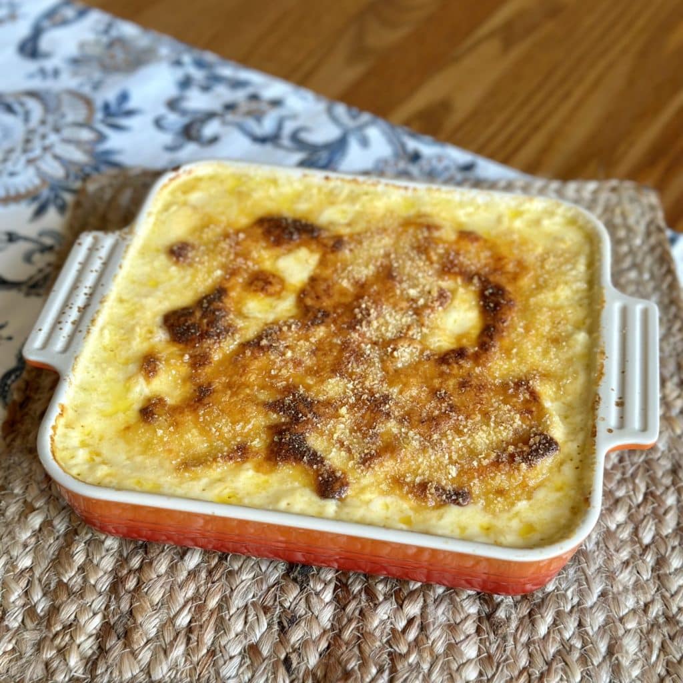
Find the true width of the ridged handle @ (x=631, y=375).
A. 23 millimetres
B. 13 millimetres
A.
The baking dish @ (x=339, y=535), length end to end?
A. 150 millimetres
B. 258 millimetres
B.
For this image, determine the depth of the baking dish @ (x=339, y=535).
A. 2384 millimetres
B. 512 millimetres
C. 1105 millimetres
B.
How long is it, the ceramic casserole dish @ (x=348, y=376)?
A. 182 millimetres
B. 285 millimetres
C. 445 millimetres
B.
